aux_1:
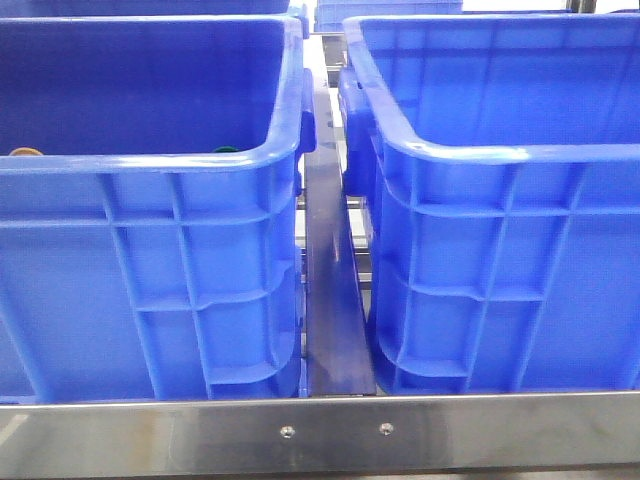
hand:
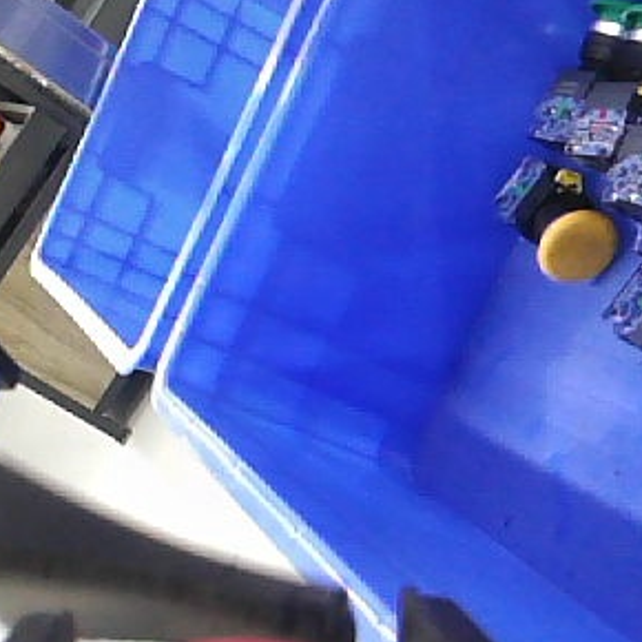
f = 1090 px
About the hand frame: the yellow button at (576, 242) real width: 37 mm.
